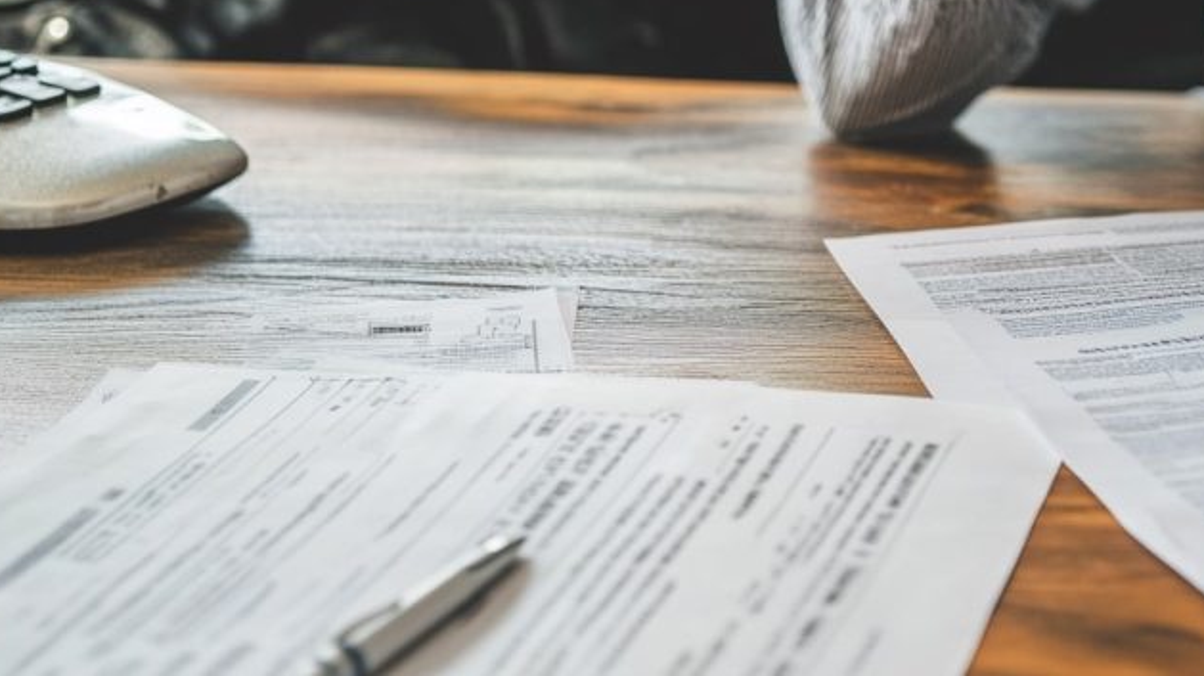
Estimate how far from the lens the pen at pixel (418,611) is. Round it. 0.72 metres from the camera.
